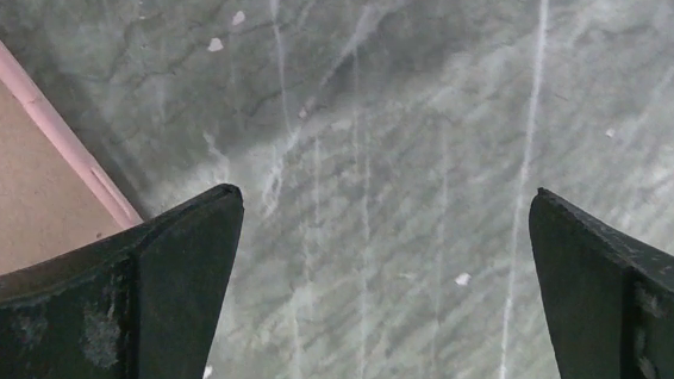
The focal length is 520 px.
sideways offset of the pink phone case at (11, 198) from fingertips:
10.4 cm left
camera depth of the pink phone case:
14.2 cm
